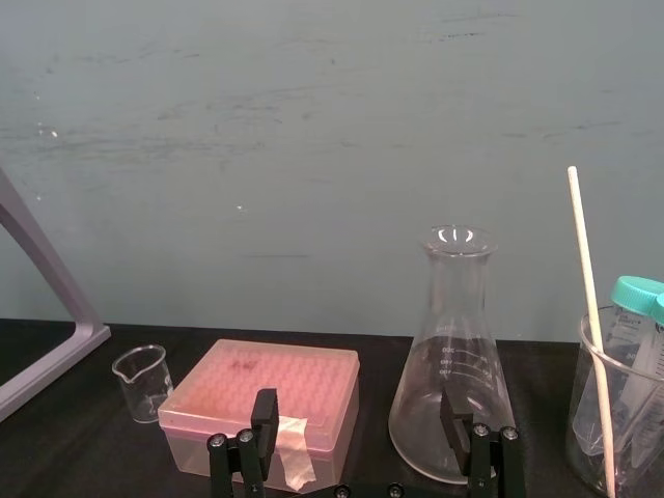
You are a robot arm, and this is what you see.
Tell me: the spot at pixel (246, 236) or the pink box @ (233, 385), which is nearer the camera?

the pink box @ (233, 385)

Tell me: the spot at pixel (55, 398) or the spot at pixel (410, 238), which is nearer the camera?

the spot at pixel (55, 398)

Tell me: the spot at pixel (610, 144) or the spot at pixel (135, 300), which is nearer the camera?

the spot at pixel (610, 144)

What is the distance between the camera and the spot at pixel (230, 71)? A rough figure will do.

about 23 in

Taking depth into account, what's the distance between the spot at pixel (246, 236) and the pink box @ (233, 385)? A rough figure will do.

about 17 in

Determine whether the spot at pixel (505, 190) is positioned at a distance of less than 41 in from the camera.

yes

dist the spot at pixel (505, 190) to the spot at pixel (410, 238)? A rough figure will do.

about 6 in

